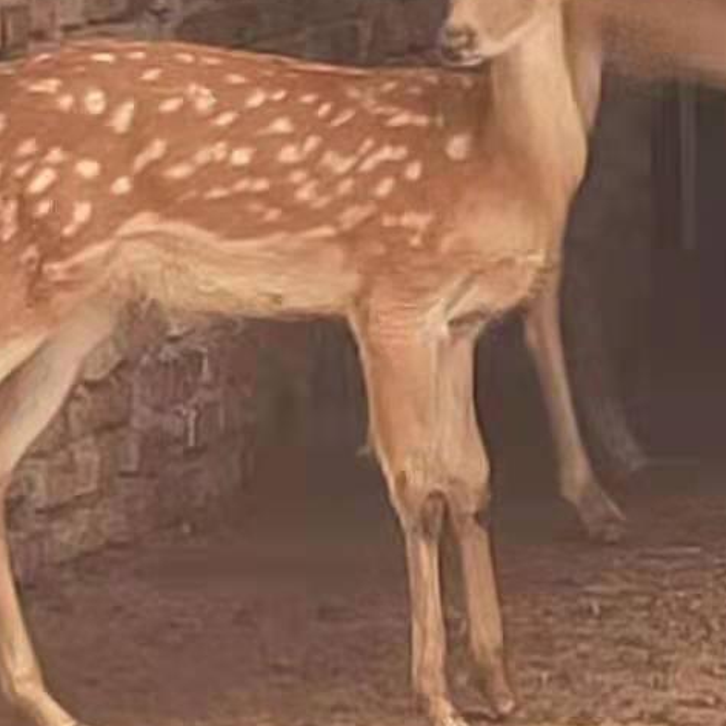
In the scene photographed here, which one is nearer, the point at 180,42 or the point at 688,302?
the point at 180,42

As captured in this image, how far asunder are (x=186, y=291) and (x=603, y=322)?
2.45m

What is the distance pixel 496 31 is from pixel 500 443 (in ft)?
8.72

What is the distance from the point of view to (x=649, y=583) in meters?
8.06

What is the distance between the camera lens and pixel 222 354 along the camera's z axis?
8674 millimetres

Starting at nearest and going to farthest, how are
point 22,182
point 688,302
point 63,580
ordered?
point 22,182
point 63,580
point 688,302

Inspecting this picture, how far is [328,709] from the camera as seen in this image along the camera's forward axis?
23.7 ft

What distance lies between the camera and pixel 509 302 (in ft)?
23.1

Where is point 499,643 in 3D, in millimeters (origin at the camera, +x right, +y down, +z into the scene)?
(183, 376, 7056)

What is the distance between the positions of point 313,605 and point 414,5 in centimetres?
170

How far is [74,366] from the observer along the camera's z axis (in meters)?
7.16

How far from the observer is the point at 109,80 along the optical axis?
22.7 ft

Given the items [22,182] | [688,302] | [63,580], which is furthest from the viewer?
[688,302]

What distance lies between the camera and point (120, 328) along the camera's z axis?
8.25m

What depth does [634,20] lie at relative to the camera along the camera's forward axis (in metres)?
8.00

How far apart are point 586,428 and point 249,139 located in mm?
2306

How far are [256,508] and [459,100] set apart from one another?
1852mm

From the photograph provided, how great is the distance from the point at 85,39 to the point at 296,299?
0.97 meters

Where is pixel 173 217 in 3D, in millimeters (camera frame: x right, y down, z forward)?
(-248, -190, 6902)

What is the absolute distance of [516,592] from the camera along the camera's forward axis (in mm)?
8021

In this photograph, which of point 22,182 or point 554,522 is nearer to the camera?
point 22,182

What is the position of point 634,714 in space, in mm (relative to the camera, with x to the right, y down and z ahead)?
(368, 477, 7128)

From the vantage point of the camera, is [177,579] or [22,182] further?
[177,579]
